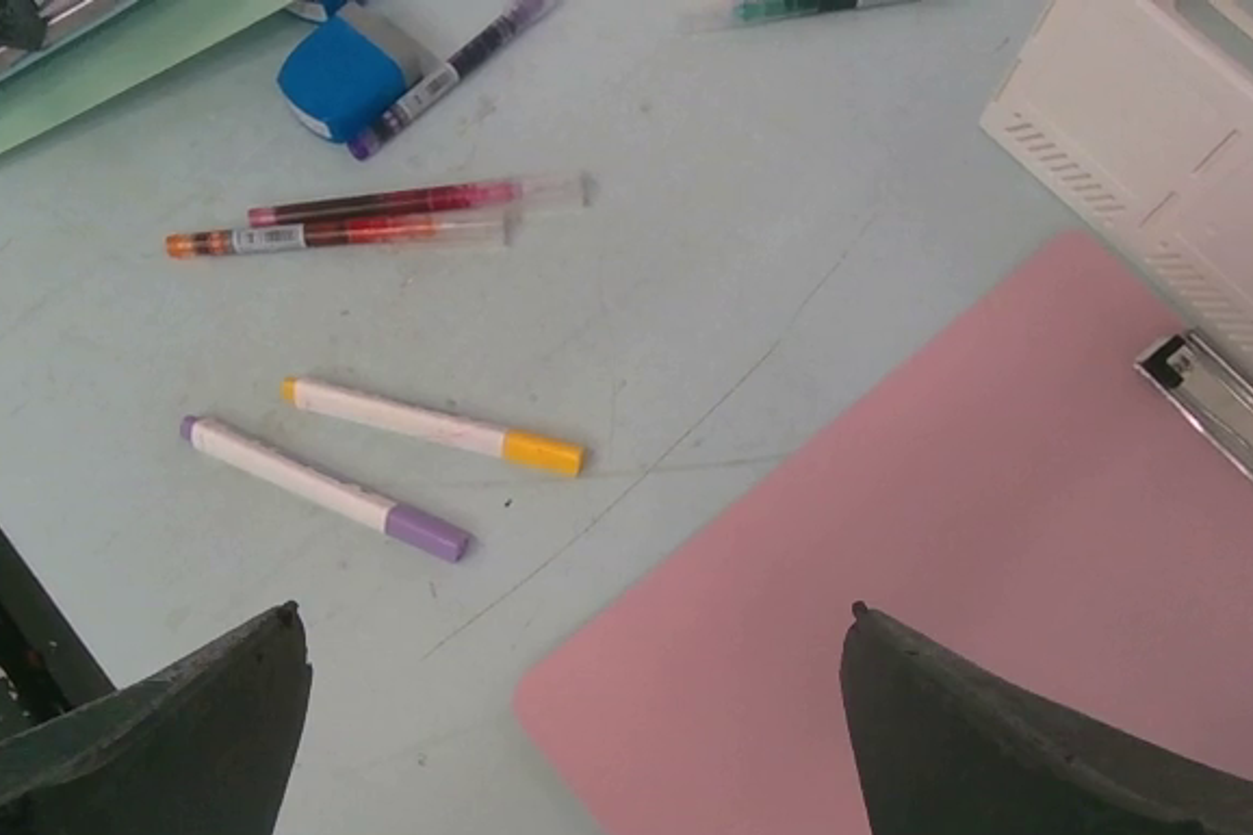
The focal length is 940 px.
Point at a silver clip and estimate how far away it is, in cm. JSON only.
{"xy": [1221, 402], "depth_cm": 37.0}
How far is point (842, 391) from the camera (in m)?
0.38
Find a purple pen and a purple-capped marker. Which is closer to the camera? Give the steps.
Purple pen: pixel (367, 142), depth ≈ 40.2 cm
Purple-capped marker: pixel (410, 525), depth ≈ 35.4 cm
Comparison: 35.4 < 40.2
Closer to the camera: purple-capped marker
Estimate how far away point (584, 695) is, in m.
0.35
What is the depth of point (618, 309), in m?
0.39
